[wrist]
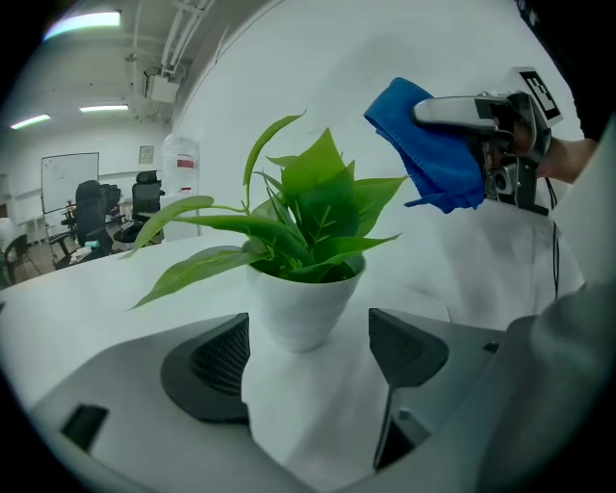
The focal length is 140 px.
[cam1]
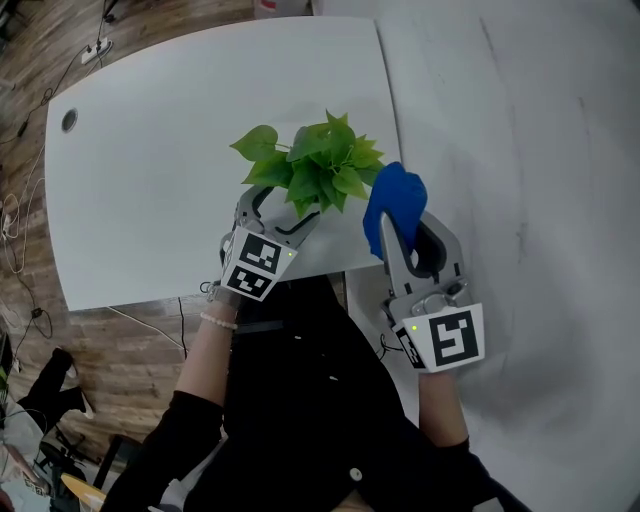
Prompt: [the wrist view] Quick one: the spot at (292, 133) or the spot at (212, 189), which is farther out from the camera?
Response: The spot at (212, 189), it's more distant.

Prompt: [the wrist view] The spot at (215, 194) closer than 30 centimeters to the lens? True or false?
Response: False

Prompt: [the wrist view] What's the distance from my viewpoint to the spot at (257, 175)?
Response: 48.0 centimeters.

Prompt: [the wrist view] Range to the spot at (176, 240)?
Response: Roughly 91.4 centimeters from the viewpoint.

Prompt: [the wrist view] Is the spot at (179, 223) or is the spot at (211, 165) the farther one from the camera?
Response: The spot at (179, 223) lies farther out.

